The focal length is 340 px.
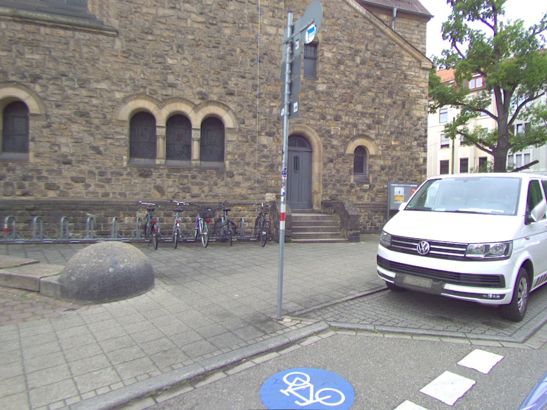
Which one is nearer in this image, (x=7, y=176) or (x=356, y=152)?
(x=7, y=176)

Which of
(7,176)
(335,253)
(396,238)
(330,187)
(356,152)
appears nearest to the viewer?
(396,238)

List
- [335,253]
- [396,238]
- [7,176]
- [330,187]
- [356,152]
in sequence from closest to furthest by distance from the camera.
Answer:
[396,238]
[335,253]
[7,176]
[330,187]
[356,152]

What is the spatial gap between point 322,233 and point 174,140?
5434 millimetres

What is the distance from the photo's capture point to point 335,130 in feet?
42.0

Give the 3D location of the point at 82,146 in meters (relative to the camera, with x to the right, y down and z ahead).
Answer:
(-5.38, -1.60, 9.81)

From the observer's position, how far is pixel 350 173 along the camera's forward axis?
12987mm

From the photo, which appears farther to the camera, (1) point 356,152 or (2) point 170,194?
(1) point 356,152

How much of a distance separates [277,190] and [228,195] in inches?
62.4

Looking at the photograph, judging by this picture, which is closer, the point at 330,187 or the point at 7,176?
the point at 7,176

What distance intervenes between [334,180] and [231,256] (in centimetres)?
631

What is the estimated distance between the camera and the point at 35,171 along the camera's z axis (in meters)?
9.54

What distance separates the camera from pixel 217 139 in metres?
11.1

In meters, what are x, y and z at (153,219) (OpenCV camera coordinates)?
(-2.94, 0.35, 8.48)

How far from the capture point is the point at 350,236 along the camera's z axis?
34.5 ft

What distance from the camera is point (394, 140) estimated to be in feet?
44.0

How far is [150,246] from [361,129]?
8675 mm

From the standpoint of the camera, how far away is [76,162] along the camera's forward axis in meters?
9.77

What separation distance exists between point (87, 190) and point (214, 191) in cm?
353

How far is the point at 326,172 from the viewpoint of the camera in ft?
41.8

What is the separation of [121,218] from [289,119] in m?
7.51

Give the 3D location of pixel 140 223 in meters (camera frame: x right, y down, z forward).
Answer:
(-3.66, 0.50, 9.56)

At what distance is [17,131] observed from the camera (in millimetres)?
9771
